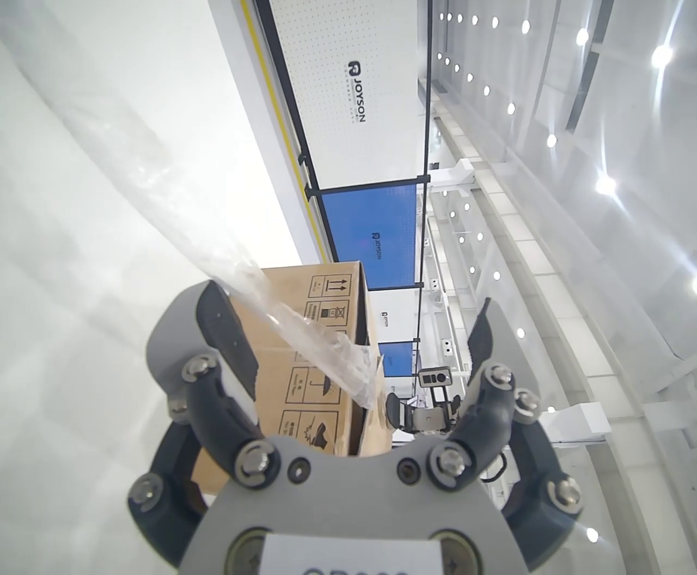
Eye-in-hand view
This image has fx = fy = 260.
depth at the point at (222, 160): 0.32 m
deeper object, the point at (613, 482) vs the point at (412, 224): the point at (613, 482)
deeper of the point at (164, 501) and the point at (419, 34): the point at (419, 34)
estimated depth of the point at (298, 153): 2.32 m
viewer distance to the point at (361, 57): 1.76 m
